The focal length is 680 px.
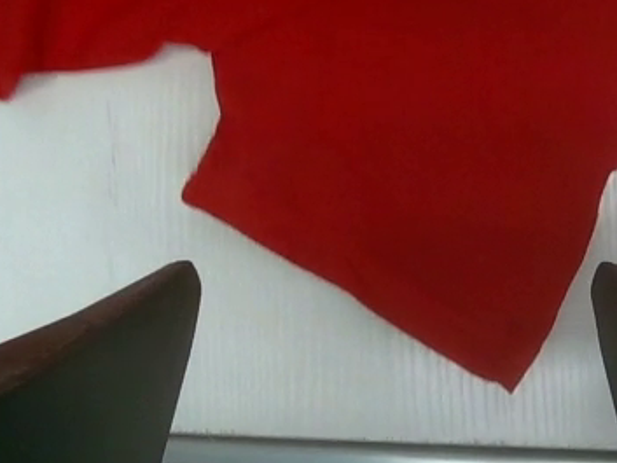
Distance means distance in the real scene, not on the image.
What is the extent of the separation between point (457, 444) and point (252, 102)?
16.4cm

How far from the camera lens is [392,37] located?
26.9cm

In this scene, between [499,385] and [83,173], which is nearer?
[499,385]

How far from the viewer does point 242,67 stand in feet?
0.947

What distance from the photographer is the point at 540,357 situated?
10.34 inches

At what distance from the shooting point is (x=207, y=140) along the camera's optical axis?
0.982ft

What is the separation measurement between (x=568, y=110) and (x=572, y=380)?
0.105 meters

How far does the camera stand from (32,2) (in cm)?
31.5

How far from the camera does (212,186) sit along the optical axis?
11.61 inches

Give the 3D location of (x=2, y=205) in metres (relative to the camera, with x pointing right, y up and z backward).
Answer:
(-0.139, 0.012, -0.331)

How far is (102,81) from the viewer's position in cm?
31.2

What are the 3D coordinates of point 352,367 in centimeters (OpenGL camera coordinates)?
(1.9, -5.7, -28.6)

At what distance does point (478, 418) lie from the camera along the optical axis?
272 mm

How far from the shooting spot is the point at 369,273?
0.277 meters

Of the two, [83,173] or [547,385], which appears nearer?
[547,385]

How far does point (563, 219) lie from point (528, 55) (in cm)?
6.5

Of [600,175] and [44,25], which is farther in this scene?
[44,25]

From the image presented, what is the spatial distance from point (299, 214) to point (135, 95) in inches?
3.62

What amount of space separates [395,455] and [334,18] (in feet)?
0.592

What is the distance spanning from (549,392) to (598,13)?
14.8 cm

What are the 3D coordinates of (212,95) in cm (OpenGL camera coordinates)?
(-4.0, 5.9, -29.8)
